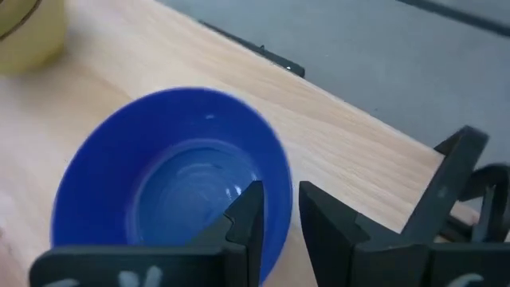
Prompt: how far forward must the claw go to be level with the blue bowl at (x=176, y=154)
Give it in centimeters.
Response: 5.1

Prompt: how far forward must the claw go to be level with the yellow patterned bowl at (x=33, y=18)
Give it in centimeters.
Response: 10.6

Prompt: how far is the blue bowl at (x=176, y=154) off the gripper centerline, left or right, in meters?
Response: left: 0.059

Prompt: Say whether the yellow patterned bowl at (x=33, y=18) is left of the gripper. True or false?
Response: True

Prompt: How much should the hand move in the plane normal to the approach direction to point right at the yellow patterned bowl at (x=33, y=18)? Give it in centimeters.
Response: left: 16.9; up: 7.6

